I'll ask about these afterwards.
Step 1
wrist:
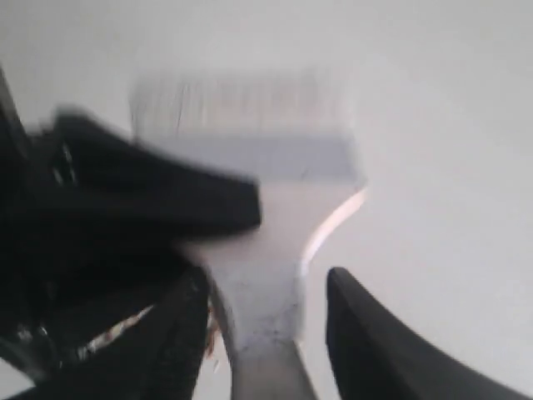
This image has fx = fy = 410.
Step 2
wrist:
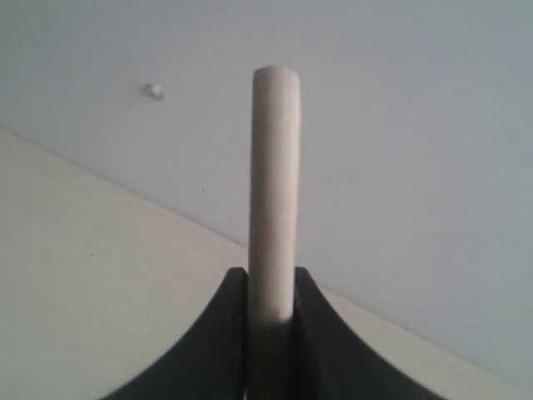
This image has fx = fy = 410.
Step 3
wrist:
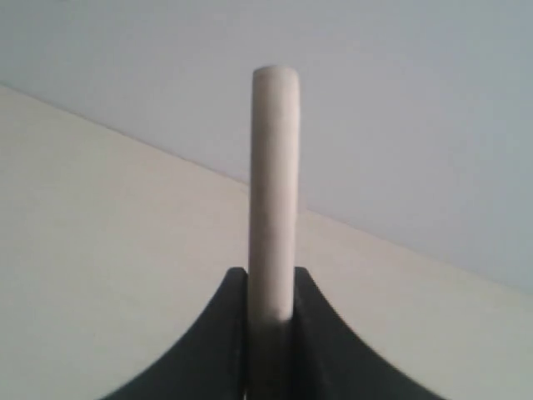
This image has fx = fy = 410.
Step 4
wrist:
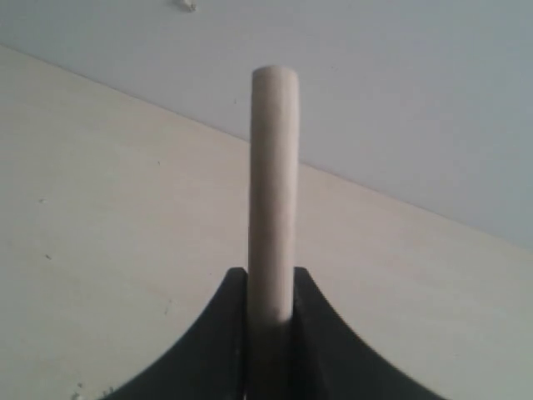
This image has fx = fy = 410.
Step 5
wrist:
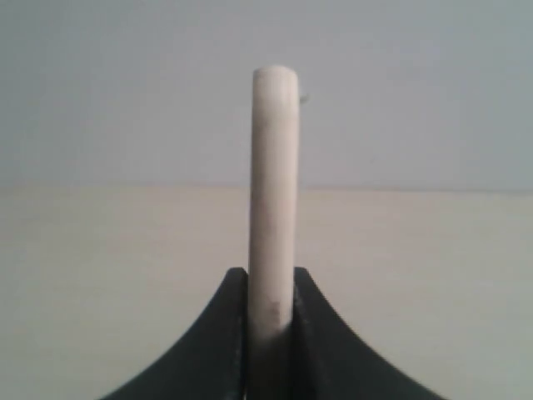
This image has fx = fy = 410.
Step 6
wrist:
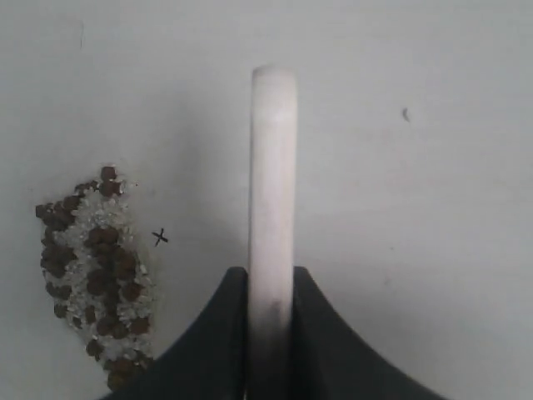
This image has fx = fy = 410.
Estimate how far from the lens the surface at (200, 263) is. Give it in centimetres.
19
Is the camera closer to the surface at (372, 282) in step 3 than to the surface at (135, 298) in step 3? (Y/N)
N.
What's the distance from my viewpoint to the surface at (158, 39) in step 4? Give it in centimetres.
46
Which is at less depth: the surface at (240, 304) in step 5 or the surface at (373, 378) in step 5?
surface at (373, 378) in step 5
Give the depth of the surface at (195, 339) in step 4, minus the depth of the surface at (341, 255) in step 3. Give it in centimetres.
-37
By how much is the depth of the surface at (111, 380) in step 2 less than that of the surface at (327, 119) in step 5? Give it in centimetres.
20
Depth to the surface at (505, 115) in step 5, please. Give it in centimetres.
44
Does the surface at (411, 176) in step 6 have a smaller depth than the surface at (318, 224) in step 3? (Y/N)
Y.
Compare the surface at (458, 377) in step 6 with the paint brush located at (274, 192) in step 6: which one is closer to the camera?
paint brush located at (274, 192) in step 6
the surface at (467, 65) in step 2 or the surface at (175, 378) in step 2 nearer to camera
surface at (175, 378) in step 2
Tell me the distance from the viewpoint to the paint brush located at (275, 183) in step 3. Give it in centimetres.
9
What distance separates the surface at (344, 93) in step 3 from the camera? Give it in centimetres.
39
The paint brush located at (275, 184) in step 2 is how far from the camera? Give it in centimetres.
9
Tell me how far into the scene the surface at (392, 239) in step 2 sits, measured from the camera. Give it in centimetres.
42
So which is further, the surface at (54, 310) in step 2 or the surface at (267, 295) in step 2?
surface at (54, 310) in step 2
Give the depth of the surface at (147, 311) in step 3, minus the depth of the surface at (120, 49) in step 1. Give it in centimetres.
-9
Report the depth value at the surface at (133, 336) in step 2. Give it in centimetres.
31
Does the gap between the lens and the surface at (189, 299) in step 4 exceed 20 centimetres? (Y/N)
Y.
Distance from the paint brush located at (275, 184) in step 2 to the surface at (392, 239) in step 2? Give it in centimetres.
37
